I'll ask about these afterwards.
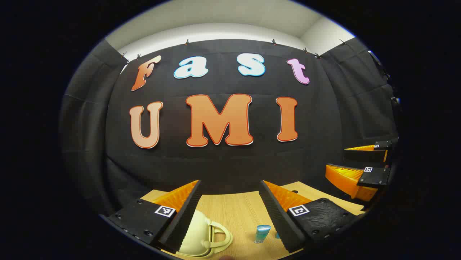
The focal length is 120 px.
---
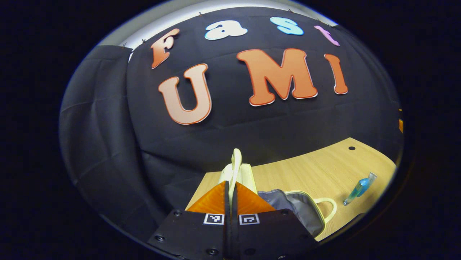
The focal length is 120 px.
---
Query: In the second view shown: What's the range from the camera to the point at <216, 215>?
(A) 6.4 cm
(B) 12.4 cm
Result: (A) 6.4 cm
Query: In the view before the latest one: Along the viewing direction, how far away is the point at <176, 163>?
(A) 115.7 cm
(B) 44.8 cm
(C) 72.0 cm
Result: (B) 44.8 cm
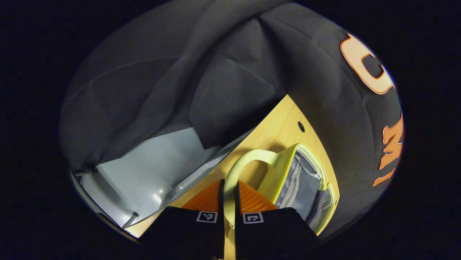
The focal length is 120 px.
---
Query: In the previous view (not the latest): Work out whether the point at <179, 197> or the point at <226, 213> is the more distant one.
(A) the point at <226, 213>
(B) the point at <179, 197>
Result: (B) the point at <179, 197>
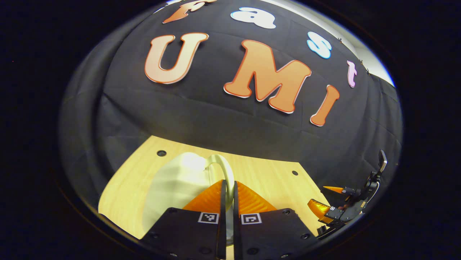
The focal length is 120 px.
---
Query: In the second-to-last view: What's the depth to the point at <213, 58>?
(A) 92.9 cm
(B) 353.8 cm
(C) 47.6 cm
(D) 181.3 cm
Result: (C) 47.6 cm
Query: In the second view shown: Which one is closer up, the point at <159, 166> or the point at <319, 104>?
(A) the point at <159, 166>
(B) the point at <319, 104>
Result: (B) the point at <319, 104>
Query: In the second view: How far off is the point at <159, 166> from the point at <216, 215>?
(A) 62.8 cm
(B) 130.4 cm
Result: (A) 62.8 cm
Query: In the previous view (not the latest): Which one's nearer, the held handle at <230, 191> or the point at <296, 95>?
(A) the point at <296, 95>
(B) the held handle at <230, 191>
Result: (B) the held handle at <230, 191>
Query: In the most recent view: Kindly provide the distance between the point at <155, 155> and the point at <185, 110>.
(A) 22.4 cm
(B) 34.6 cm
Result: (B) 34.6 cm
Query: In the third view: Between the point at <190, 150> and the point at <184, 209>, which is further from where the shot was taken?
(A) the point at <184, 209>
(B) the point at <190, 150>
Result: (B) the point at <190, 150>
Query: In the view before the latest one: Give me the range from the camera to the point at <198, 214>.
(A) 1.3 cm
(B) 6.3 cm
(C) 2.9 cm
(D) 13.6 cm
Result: (B) 6.3 cm
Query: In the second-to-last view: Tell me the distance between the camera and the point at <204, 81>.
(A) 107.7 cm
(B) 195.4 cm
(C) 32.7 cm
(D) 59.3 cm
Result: (D) 59.3 cm
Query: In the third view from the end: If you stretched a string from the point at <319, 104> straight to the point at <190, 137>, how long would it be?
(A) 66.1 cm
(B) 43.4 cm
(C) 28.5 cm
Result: (A) 66.1 cm
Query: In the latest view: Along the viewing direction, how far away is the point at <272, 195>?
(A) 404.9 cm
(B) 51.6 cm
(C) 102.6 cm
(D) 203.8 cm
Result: (B) 51.6 cm
